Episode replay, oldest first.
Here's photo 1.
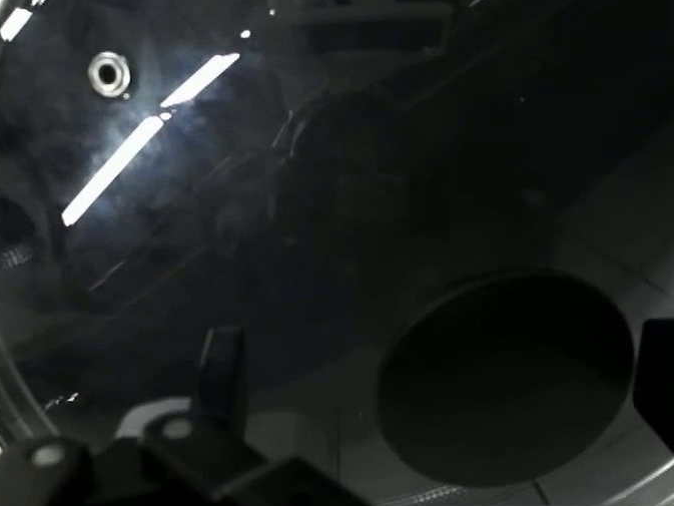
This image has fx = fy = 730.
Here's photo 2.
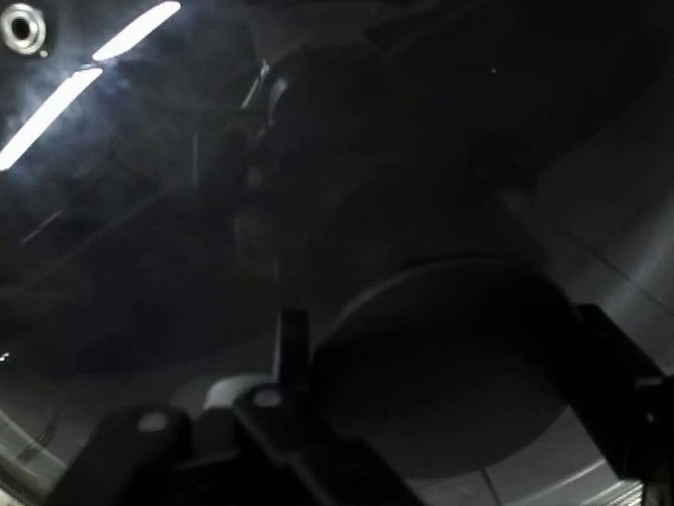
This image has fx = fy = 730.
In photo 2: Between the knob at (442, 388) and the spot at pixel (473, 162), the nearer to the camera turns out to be the knob at (442, 388).
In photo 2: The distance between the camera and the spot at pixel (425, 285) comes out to 148mm.
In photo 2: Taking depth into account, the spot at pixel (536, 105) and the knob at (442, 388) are 130mm apart.
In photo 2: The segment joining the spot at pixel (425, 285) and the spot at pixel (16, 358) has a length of 154mm.
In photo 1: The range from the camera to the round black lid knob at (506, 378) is 159mm.
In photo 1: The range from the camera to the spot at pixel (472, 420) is 163mm.
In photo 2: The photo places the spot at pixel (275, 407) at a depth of 117mm.
